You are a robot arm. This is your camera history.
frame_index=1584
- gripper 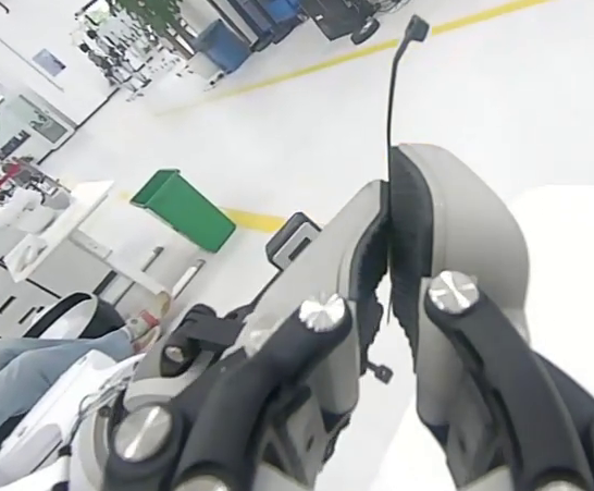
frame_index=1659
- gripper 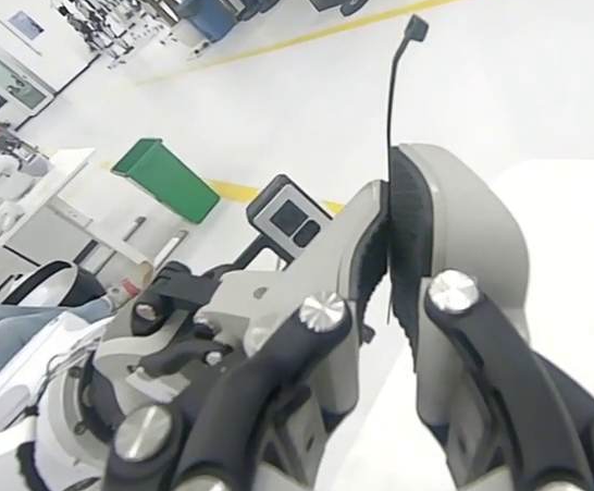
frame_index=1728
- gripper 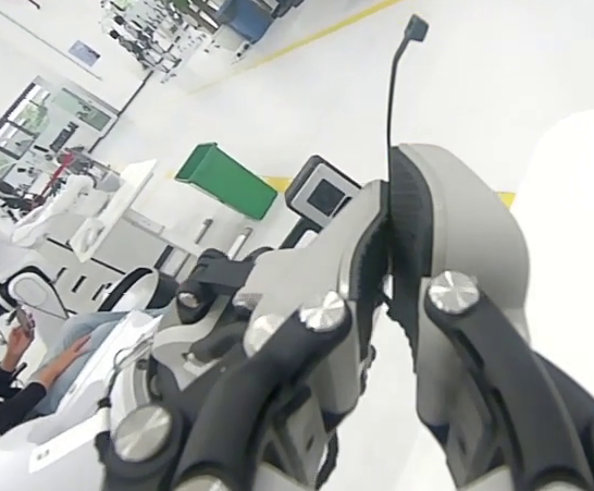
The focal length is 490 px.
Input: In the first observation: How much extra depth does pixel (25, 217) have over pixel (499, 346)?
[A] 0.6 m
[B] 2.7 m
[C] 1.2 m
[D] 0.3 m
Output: B
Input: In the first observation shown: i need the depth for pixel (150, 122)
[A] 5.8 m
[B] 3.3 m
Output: A
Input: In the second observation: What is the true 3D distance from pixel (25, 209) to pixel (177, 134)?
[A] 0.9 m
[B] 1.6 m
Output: B
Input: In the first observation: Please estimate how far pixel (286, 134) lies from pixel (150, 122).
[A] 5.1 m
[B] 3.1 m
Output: B
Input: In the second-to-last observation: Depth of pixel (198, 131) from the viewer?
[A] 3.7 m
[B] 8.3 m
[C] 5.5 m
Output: A
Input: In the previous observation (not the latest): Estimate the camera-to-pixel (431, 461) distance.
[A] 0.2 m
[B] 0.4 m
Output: B
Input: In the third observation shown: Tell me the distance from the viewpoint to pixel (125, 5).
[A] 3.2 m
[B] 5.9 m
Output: B
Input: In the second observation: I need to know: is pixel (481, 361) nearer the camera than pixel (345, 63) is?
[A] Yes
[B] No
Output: A
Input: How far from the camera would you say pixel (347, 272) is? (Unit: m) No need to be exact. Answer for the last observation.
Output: 0.1 m.
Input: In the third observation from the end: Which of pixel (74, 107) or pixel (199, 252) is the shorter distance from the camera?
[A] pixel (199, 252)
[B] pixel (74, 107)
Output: A
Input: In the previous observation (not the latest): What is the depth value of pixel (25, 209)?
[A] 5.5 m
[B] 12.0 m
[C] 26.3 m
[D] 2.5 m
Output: D
